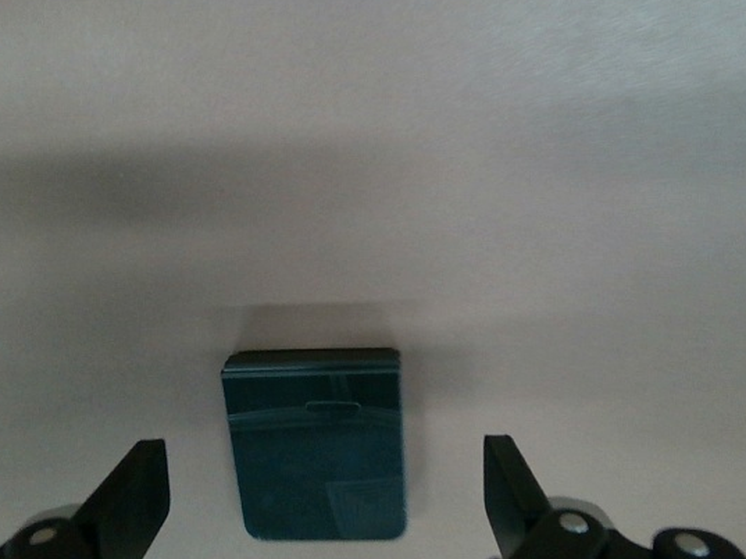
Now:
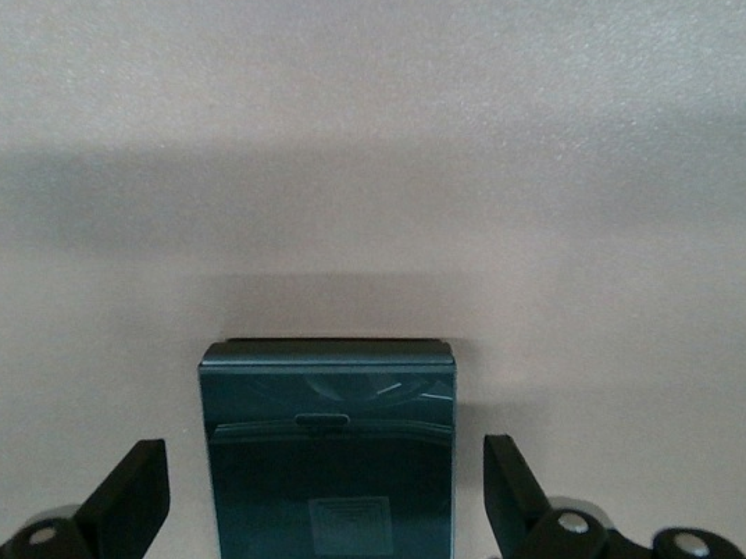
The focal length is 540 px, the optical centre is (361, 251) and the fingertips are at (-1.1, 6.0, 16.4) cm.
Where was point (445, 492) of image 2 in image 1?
[398, 457]
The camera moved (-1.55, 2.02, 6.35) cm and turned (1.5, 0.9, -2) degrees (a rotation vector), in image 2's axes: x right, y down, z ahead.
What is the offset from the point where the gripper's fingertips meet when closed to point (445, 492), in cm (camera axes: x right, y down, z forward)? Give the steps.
In image 1: (398, 457)
Lens distortion: small
Corrected for the turn = (398, 457) rotated by (-1.5, -0.9, 2) degrees = (382, 474)
Disparity in x = 382 - 445 = -63 px
Pixels from centre = 382 - 361 = 21 px
Depth = (focal length · move right - pixels from centre · move ahead) / disparity = (540 · (-1.55) - 21 · 6.35) / (-63) = (-837 - 133.35) / (-63) = -970.35 / (-63) = 15.4 cm
Right of the camera = (x - centre x) · depth / focal length = (445 - 361) · 15.4 / 540 = 2.4 cm
Down from the camera = (y - centre y) · depth / focal length = (492 - 251) · 15.4 / 540 = 6.9 cm
From the fingertips = (right, down, depth) - fingertips = (2.4, 6.9, 15.4) - (-1.1, 6.0, 16.4) = (3.5, 0.9, -1.0) cm
Between the fingers? maybe
